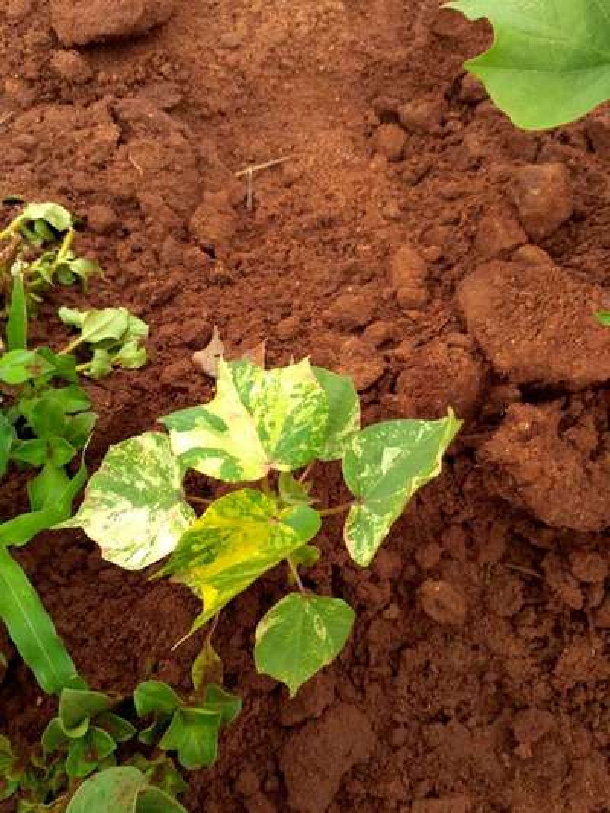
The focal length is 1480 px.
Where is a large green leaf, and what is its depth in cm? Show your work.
Location: (253, 423)
Edge pixels: (173, 447), (327, 398)
Size in pixels = √((327 - 173)² + (447 - 398)²) = 162 px
True size ≈ 8.6 cm
Depth = focal length · true size / size in pixels = 1480 · 8.6 / 162 = 78.6 cm
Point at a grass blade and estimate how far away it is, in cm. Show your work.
Location: (17, 316)
Edge pixels: (16, 348), (19, 273)
Size in pixels = √((19 - 16)² + (348 - 273)²) = 75 px
True size ≈ 4.6 cm
Depth = focal length · true size / size in pixels = 1480 · 4.6 / 75 = 90.8 cm
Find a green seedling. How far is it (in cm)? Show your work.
Location: (270, 510)
Edge pixels: (63, 525), (453, 437)
Size in pixels = √((453 - 63)² + (525 - 437)²) = 400 px
True size ≈ 21.3 cm
Depth = focal length · true size / size in pixels = 1480 · 21.3 / 400 = 78.8 cm
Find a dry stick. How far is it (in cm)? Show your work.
Location: (252, 177)
Edge pixels: (246, 208), (284, 156)
Size in pixels = √((284 - 246)² + (208 - 156)²) = 64 px
True size ≈ 4.6 cm
Depth = focal length · true size / size in pixels = 1480 · 4.6 / 64 = 106.4 cm
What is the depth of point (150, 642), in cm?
87.1
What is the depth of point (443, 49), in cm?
109.0
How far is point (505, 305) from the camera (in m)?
0.92
